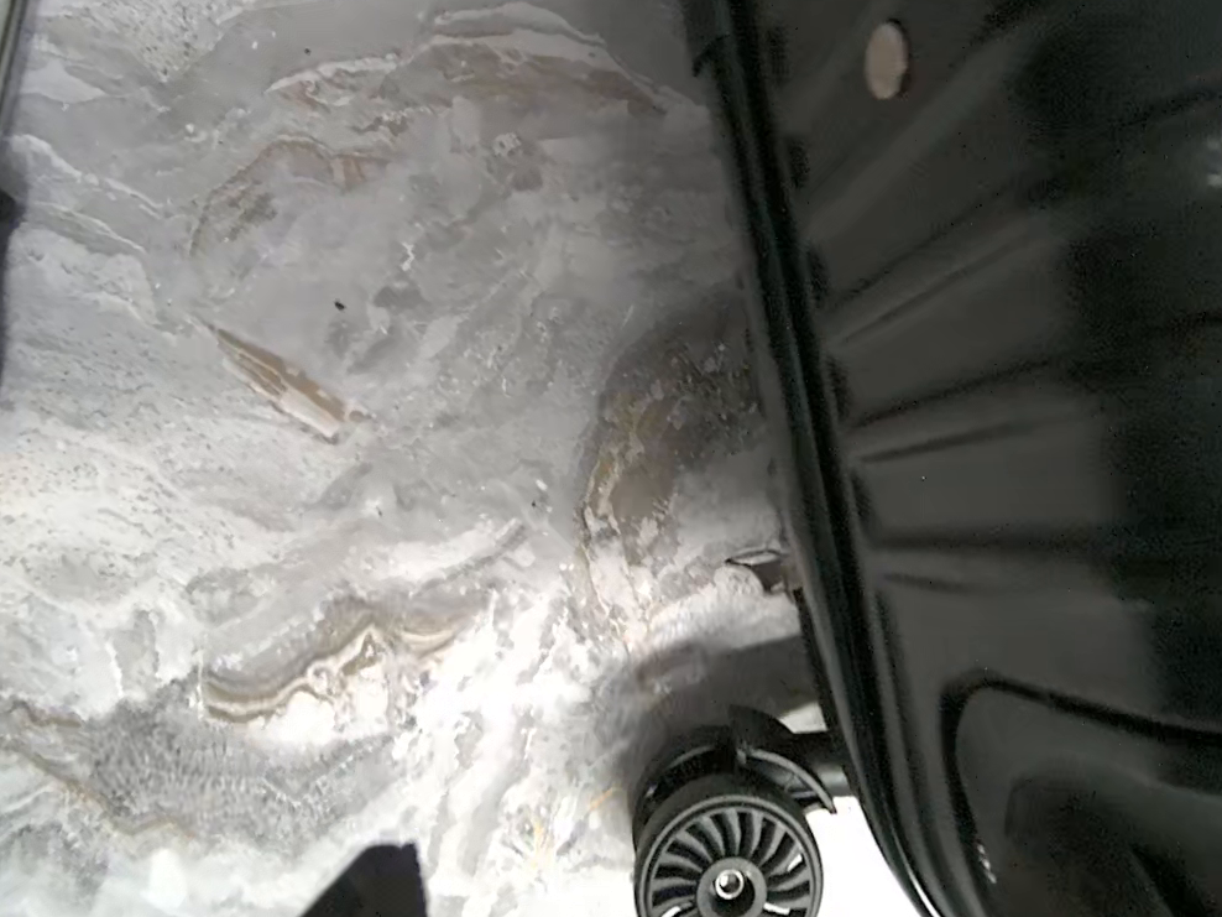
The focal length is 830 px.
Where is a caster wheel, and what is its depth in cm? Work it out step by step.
Pixel: (726, 860)
Edge pixels: (635, 877), (820, 877)
Span in pixels = 820 - 635 = 185 px
True span ~ 5.3 cm
Depth = focal length * true span / span in pixels = 830 * 5.3 / 185 = 23.8 cm
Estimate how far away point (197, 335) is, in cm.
25.7
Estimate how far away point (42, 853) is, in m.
0.237
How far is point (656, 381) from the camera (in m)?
0.279
